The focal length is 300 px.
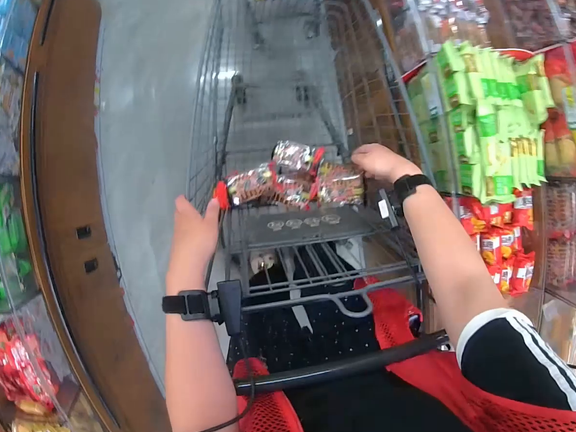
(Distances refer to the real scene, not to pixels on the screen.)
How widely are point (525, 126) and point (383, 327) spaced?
53.3cm

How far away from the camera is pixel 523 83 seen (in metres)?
0.453

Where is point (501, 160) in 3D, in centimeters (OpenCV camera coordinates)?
(42.5, -11.4, 47.7)

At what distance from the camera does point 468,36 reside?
0.557 m

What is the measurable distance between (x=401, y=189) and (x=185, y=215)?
32.5 cm

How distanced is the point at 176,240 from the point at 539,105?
75.4cm

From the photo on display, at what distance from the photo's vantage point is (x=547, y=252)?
560 millimetres

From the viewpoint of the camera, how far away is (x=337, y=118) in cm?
134.1

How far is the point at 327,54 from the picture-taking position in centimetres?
136.0

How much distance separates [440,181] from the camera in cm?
61.6

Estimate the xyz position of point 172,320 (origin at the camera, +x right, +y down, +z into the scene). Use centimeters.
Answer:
(-13.8, 12.1, 31.5)

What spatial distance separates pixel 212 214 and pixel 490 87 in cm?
58.1

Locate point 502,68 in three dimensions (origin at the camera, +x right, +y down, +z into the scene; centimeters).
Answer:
(46.5, -33.3, 47.0)

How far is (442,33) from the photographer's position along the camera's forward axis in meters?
0.552

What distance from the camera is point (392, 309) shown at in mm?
528

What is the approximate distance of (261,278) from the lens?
4.113 feet

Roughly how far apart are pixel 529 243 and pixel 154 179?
1.429m
